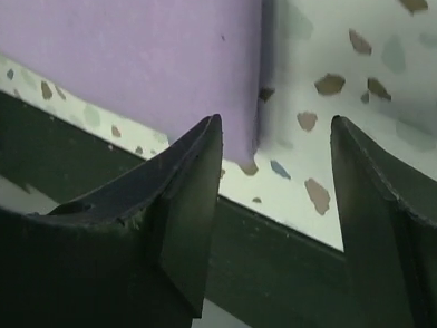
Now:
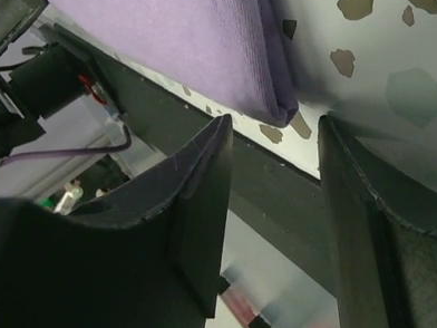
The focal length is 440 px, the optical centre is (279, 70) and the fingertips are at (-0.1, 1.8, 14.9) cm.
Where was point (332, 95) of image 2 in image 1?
[289, 143]
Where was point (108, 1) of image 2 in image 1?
[97, 54]
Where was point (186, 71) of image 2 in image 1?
[173, 119]
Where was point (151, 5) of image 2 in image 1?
[153, 65]
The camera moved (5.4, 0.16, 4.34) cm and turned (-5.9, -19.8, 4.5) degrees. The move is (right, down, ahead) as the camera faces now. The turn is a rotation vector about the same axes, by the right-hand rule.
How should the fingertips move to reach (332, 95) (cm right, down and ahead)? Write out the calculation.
Match in image 1: (289, 143)
Lens distortion: small
With the camera's turn undone = (289, 143) rotated by (5.9, 19.8, -4.5) degrees = (452, 93)
Disparity in x = 452 - 332 = 120 px
Pixels from centre = 452 - 279 = 173 px
Depth = (focal length * move right - pixels from centre * move ahead) / disparity = (440 * 5.4 - 173 * 4.34) / 120 = (2376 - 750.82) / 120 = 1625.18 / 120 = 13.5 cm
Right of the camera = (x - centre x) * depth / focal length = (332 - 279) * 13.5 / 440 = 1.6 cm
Down from the camera = (y - centre y) * depth / focal length = (95 - 70) * 13.5 / 440 = 0.8 cm
From the fingertips = (right, down, depth) - fingertips = (1.6, 0.8, 13.5) - (-0.1, 1.8, 14.9) = (1.7, -1.0, -1.4) cm
If I closed now, would that point be between the fingertips? maybe
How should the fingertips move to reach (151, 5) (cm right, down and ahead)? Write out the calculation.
Match in image 1: (153, 65)
Lens distortion: small
With the camera's turn undone = (153, 65) rotated by (5.9, 19.8, -4.5) degrees = (306, 24)
Disparity in x = 306 - 151 = 155 px
Pixels from centre = 306 - 279 = 27 px
Depth = (focal length * move right - pixels from centre * move ahead) / disparity = (440 * 5.4 - 27 * 4.34) / 155 = (2376 - 117.18) / 155 = 2258.82 / 155 = 14.6 cm
Right of the camera = (x - centre x) * depth / focal length = (151 - 279) * 14.6 / 440 = -4.2 cm
Down from the camera = (y - centre y) * depth / focal length = (5 - 70) * 14.6 / 440 = -2.2 cm
From the fingertips = (right, down, depth) - fingertips = (-4.2, -2.2, 14.6) - (-0.1, 1.8, 14.9) = (-4.1, -4.0, -0.3) cm
If I closed now, would that point be between the fingertips? no
